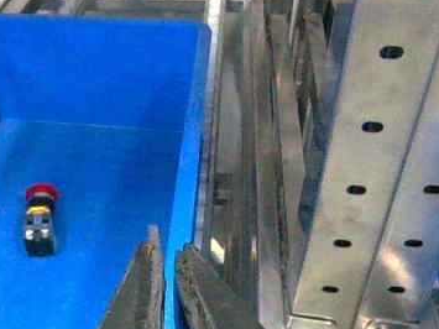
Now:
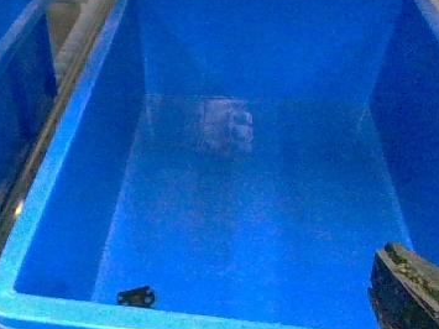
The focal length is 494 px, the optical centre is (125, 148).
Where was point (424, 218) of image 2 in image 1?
hidden
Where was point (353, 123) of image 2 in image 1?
hidden
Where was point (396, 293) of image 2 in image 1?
on the gripper
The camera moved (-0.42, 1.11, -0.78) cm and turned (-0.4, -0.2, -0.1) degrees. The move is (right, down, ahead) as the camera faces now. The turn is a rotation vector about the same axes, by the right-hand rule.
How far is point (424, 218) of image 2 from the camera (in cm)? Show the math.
Same point in image 1: hidden, so can't triangulate
Depth by eye ≈ 48.6 cm
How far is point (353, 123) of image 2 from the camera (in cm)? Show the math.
Same point in image 1: hidden, so can't triangulate
Depth by eye ≈ 67.4 cm
